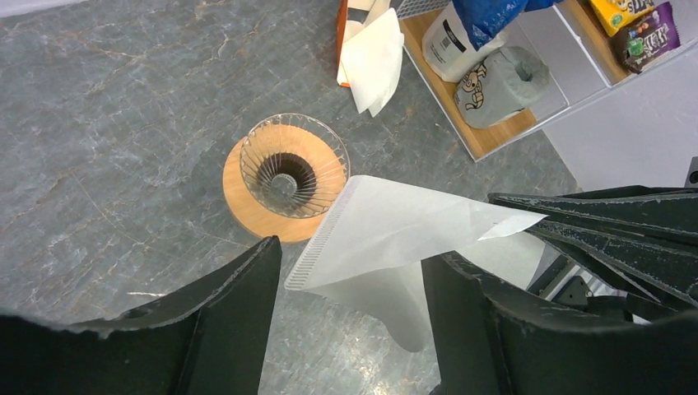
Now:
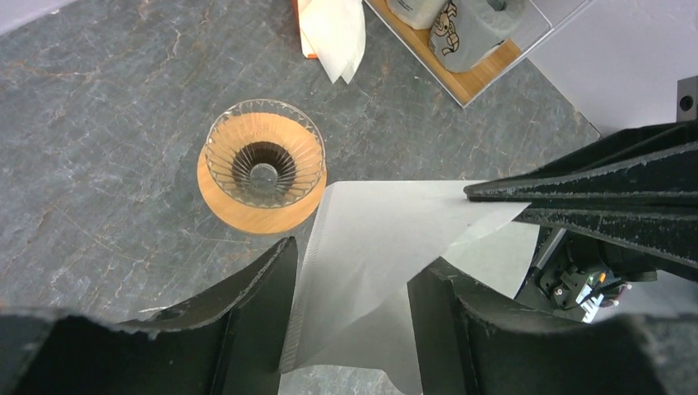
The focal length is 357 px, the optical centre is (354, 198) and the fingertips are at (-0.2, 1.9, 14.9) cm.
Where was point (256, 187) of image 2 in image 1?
[274, 194]
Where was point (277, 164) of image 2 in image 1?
[299, 177]
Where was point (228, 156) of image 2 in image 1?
[257, 160]
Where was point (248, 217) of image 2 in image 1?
[263, 221]
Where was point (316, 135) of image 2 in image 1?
[344, 158]
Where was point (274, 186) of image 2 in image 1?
[291, 197]
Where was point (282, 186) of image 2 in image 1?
[301, 199]
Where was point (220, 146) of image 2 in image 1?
[253, 149]
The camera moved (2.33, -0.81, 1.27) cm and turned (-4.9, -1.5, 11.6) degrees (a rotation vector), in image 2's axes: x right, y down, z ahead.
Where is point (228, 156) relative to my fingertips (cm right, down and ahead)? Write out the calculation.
Match in image 1: (257, 160)
Lens distortion: small
With the camera's turn undone = (257, 160) rotated by (4.9, 1.5, -11.6) degrees = (257, 149)
Parallax in x = 257 − 228 = 29 px
Pixels from centre = 257 − 354 = -97 px
Depth = (focal length × move right − pixels from centre × move ahead) ÷ parallax = (357 × 2.33 − (-97) × 1.27) ÷ 29 = (831.81 − (-123.19)) ÷ 29 = 955 ÷ 29 = 32.9 cm
Right of the camera = (x − centre x) × depth ÷ focal length = (228 − 354) × 32.9 ÷ 357 = -11.6 cm
Down from the camera = (y − centre y) × depth ÷ focal length = (156 − 198) × 32.9 ÷ 357 = -3.9 cm
Offset = (right, down, depth) − fingertips = (-11.6, -3.9, 32.9) − (-0.2, 1.9, 14.9) = (-11.4, -5.8, 18.0) cm
Between the fingers? no
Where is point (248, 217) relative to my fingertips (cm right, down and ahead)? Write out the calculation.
Match in image 1: (263, 221)
Lens distortion: small
With the camera's turn undone = (263, 221) rotated by (4.9, 1.5, -11.6) degrees = (277, 207)
Parallax in x = 277 − 248 = 29 px
Pixels from centre = 277 − 354 = -77 px
Depth = (focal length × move right − pixels from centre × move ahead) ÷ parallax = (357 × 2.33 − (-77) × 1.27) ÷ 29 = (831.81 − (-97.79)) ÷ 29 = 929.6 ÷ 29 = 32.1 cm
Right of the camera = (x − centre x) × depth ÷ focal length = (248 − 354) × 32.1 ÷ 357 = -9.5 cm
Down from the camera = (y − centre y) × depth ÷ focal length = (217 − 198) × 32.1 ÷ 357 = 1.7 cm
Offset = (right, down, depth) − fingertips = (-9.5, 1.7, 32.1) − (-0.2, 1.9, 14.9) = (-9.3, -0.2, 17.2) cm
Between the fingers? no
